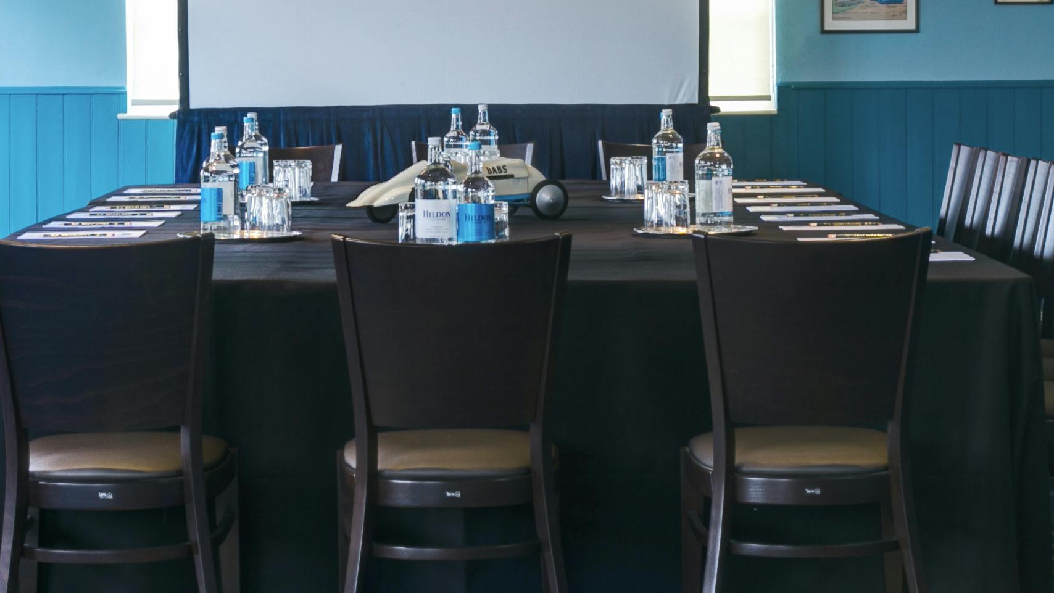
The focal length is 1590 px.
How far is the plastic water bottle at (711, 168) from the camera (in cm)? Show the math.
Edge pixels: (712, 120), (713, 228)
Physical span ~ 30.3 cm
Span in pixels = sqrt((713 - 712)**2 + (228 - 120)**2) = 108 px
Distance from the camera = focal length * physical span / span in pixels = 1590 * 30.3 / 108 = 446.1 cm
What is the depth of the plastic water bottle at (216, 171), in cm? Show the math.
Edge pixels: (217, 125), (219, 230)
Physical span ~ 28.9 cm
Span in pixels = sqrt((219 - 217)**2 + (230 - 125)**2) = 105 px
Distance from the camera = focal length * physical span / span in pixels = 1590 * 28.9 / 105 = 437.6 cm
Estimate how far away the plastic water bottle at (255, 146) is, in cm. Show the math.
Edge pixels: (250, 111), (255, 185)
Physical span ~ 21.9 cm
Span in pixels = sqrt((255 - 250)**2 + (185 - 111)**2) = 74 px
Distance from the camera = focal length * physical span / span in pixels = 1590 * 21.9 / 74 = 470.6 cm
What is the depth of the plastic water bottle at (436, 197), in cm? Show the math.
Edge pixels: (443, 138), (433, 243)
Physical span ~ 25.2 cm
Span in pixels = sqrt((443 - 433)**2 + (243 - 138)**2) = 105 px
Distance from the camera = focal length * physical span / span in pixels = 1590 * 25.2 / 105 = 381.6 cm
